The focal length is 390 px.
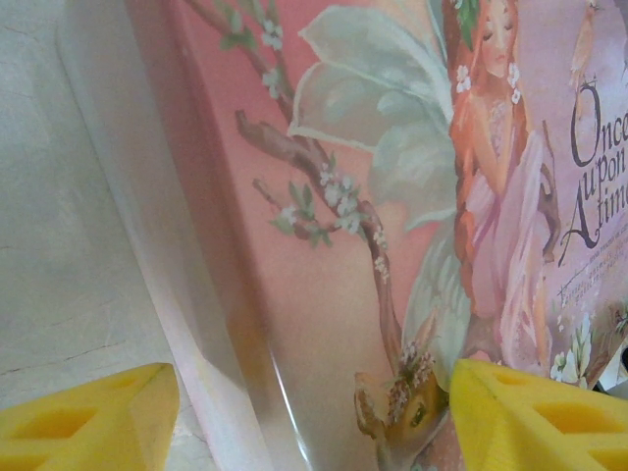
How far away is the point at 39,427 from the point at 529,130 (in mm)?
130

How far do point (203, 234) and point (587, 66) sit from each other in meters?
0.127

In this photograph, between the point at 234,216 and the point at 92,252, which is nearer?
the point at 234,216

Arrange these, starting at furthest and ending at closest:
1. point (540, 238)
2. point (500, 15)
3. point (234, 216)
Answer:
1. point (540, 238)
2. point (500, 15)
3. point (234, 216)

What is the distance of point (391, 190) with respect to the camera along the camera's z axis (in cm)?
8.0

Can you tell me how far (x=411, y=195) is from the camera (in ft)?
0.271

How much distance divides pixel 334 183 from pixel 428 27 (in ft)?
0.132

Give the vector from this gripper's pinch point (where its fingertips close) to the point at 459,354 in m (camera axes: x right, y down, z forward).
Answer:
(0.037, -0.006, 0.003)

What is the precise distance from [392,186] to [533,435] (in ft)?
0.163

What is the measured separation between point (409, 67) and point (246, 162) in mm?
41

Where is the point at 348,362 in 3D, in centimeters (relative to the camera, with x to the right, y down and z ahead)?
(0.8, 2.5, 7.7)

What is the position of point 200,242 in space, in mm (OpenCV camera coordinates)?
(-20, 1, 73)

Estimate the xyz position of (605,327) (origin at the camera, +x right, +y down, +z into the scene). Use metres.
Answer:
(0.120, 0.036, 0.153)

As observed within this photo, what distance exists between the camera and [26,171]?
0.103m

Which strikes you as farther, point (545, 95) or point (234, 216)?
point (545, 95)

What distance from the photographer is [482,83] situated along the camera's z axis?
0.300ft

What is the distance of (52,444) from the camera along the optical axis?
0.194 feet

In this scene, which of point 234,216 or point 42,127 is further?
point 42,127

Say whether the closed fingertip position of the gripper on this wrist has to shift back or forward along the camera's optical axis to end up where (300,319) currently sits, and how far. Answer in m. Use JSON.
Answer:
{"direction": "back", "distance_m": 0.022}

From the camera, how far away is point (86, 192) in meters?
0.112

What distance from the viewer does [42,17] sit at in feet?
0.333

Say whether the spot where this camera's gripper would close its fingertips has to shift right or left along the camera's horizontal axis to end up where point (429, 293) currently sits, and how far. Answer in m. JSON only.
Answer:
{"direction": "right", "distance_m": 0.027}

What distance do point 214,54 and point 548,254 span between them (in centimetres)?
11.0

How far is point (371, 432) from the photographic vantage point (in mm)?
81

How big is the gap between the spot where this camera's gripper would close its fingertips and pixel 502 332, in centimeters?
5.6

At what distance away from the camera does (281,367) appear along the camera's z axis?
2.74 inches

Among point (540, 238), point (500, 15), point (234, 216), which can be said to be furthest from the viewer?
point (540, 238)
